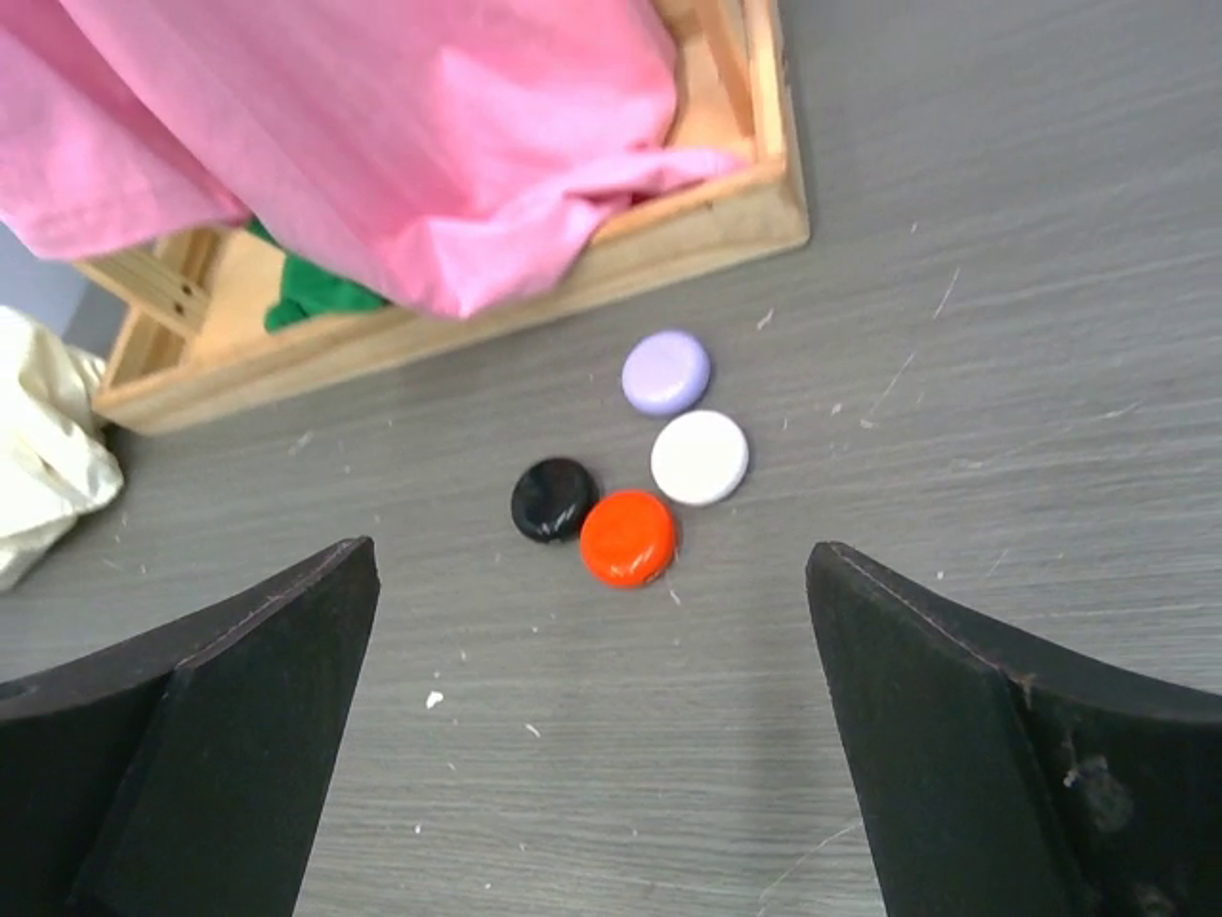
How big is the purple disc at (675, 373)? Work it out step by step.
True size ~ 4.8 cm
Edge pixels: (623, 373), (709, 373)
Apparent size = 709 - 623 = 86 px
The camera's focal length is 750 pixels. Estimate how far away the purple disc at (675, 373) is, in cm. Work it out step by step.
Distance from the camera = focal length * true size / apparent size = 750 * 4.8 / 86 = 41.9 cm
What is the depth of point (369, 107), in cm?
40.3
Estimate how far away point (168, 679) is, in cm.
8.1
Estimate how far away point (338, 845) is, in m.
0.384
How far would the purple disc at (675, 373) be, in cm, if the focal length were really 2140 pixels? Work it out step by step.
Distance from the camera = focal length * true size / apparent size = 2140 * 4.8 / 86 = 119.4 cm
